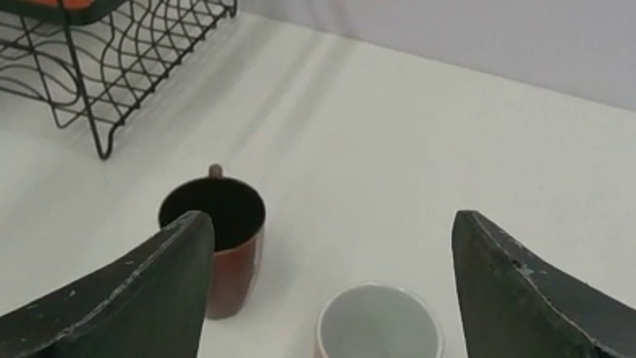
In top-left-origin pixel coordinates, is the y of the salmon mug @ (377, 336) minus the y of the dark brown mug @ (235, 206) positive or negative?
positive
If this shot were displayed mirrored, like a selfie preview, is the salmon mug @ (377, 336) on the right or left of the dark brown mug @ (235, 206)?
left
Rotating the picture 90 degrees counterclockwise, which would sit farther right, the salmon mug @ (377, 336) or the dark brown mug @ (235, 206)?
the salmon mug
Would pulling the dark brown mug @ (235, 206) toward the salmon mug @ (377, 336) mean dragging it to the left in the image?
no
